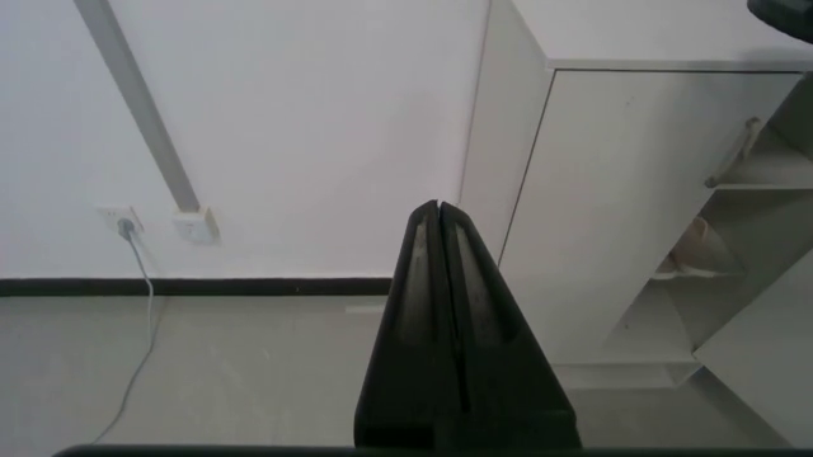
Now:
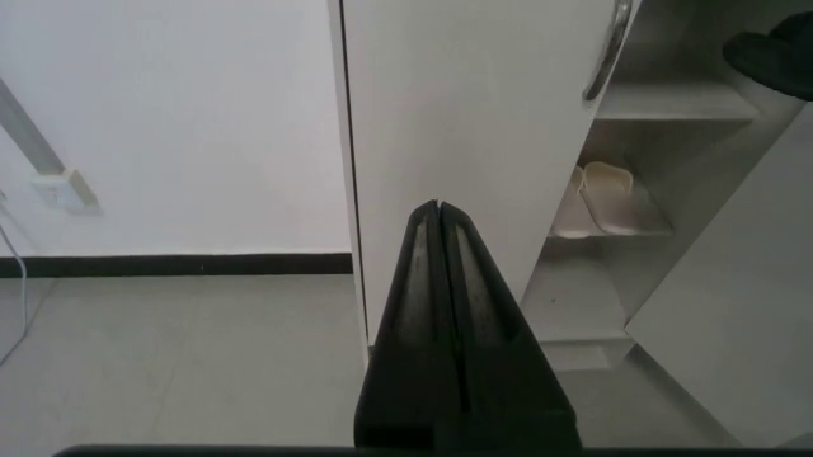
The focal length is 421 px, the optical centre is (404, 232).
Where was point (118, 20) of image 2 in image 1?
[279, 92]
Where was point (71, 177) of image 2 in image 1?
[206, 214]
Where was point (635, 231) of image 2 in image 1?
[714, 273]
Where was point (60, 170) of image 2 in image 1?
[196, 208]
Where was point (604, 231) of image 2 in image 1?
[686, 273]
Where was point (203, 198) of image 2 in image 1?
[315, 232]
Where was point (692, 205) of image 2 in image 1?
[767, 254]
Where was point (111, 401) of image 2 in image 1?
[235, 410]
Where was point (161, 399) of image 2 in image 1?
[279, 409]
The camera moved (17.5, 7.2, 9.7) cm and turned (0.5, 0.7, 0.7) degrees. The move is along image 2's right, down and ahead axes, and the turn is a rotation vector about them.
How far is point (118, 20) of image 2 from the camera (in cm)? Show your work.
Same point in image 1: (279, 92)
Lens distortion: small
Without the rotation = (279, 92) rotated by (-0.5, -0.7, -0.7) degrees = (272, 97)
Disparity in x = 272 - 118 = 154 px
Pixels from centre = 272 - 404 = -132 px
Depth = (focal length · move right - pixels from centre · move ahead) / disparity = (421 · 17.5 - (-132) · 9.7) / 154 = (7367.5 - (-1280.4)) / 154 = 8647.9 / 154 = 56.2 cm
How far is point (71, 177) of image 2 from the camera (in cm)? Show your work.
Same point in image 1: (206, 214)
Lens distortion: small
Without the rotation = (206, 214) rotated by (-0.5, -0.7, -0.7) degrees = (200, 220)
Disparity in x = 200 - 71 = 129 px
Pixels from centre = 200 - 404 = -204 px
Depth = (focal length · move right - pixels from centre · move ahead) / disparity = (421 · 17.5 - (-204) · 9.7) / 129 = (7367.5 - (-1978.8)) / 129 = 9346.3 / 129 = 72.5 cm
